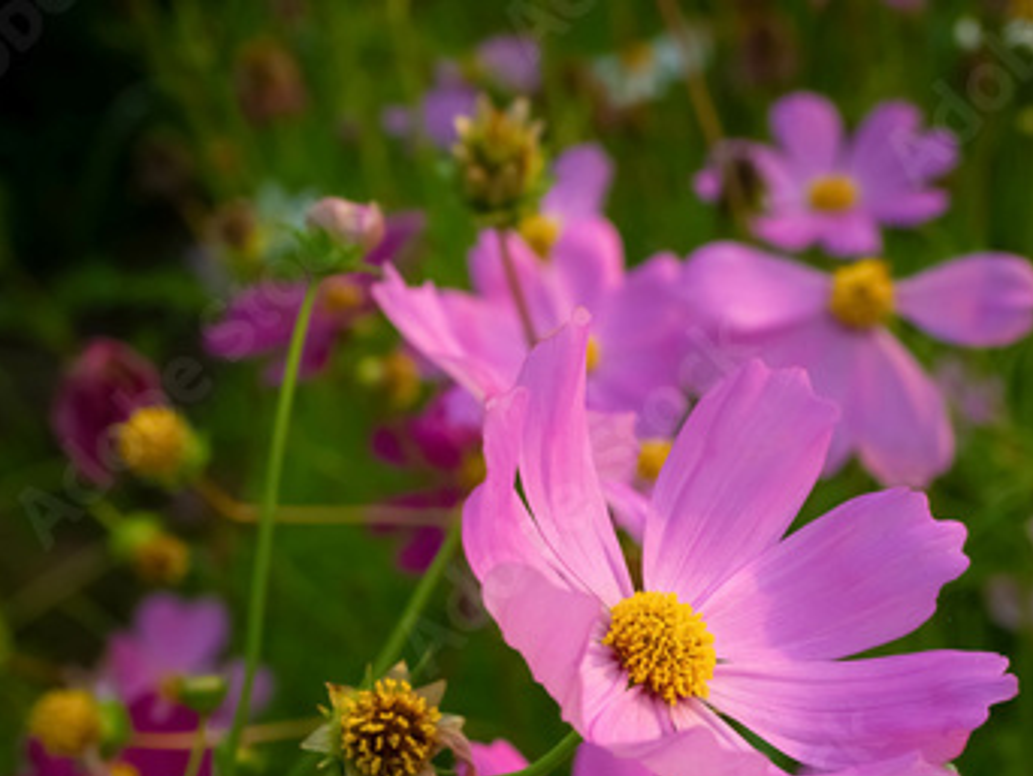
What is the distance between the camera and the pink cosmos flower at pixel (723, 596)? I need it in cm. A rough figure will do. Digits only. -> 26
Would the pink petal at pixel (838, 584) go between two walls 4 centimetres apart? (yes/no) -> Yes.
More than 10 centimetres wide: is that true of the pink cosmos flower at pixel (723, 596)? (yes/no) -> No.
What distance separates the flower disc floret at pixel (662, 644) from the camera? I need it in cm. A rough figure will do. Digits only. -> 25
